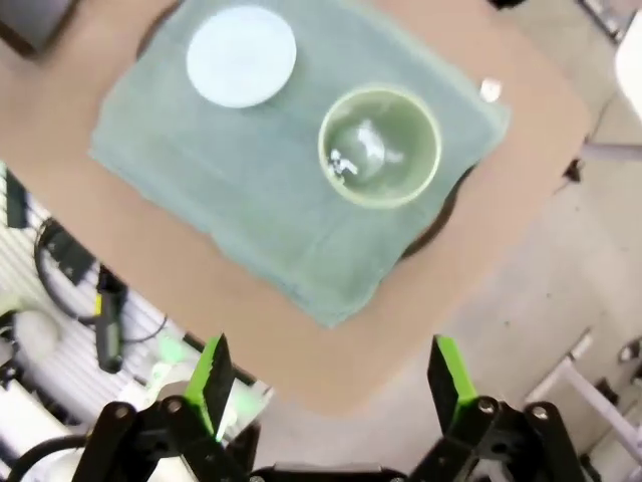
How far is pixel (528, 210) from pixel (259, 116) in cm? 35.6 cm
camera-to-pixel (605, 388) minus camera-to-pixel (528, 210) in cm? 110.8 cm
From where this photo was taken, how far away is pixel (324, 236) in cm? 42.2 cm
